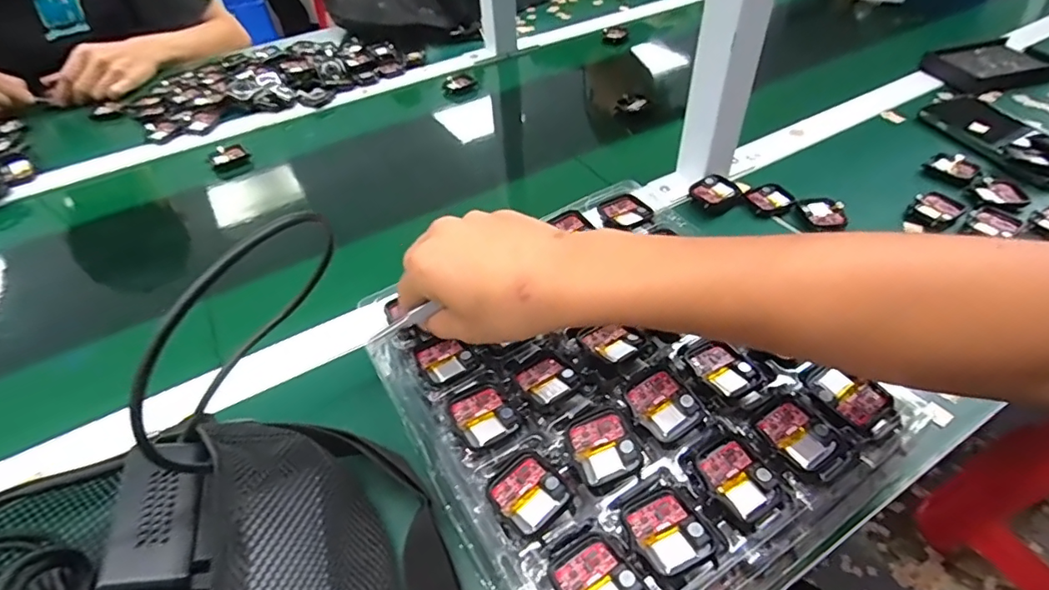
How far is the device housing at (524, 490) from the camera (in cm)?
28.6
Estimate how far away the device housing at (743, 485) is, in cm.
28.7
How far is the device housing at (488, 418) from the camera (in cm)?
32.3
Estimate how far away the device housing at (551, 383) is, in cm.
33.9
